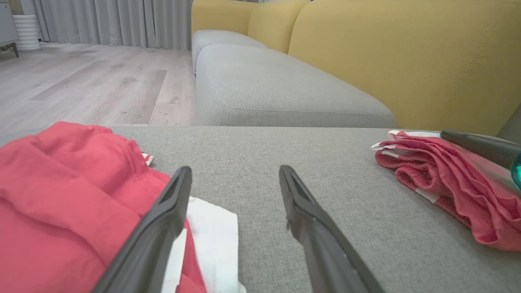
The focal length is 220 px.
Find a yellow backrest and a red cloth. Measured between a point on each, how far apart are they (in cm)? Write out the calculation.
Yellow backrest: pixel (423, 47), depth: about 61.5 cm
Red cloth: pixel (439, 173), depth: about 20.4 cm
Offset in the image plane: about 48.3 cm
Depth offset = 61.5 - 20.4 = 41.1 cm
Total distance = sqrt(offset in the image plane^2 + depth offset^2) = sqrt(48.3^2 + 41.1^2) = 63.4 cm
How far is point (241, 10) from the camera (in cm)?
236.9
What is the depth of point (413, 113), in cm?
64.6
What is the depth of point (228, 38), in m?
1.717
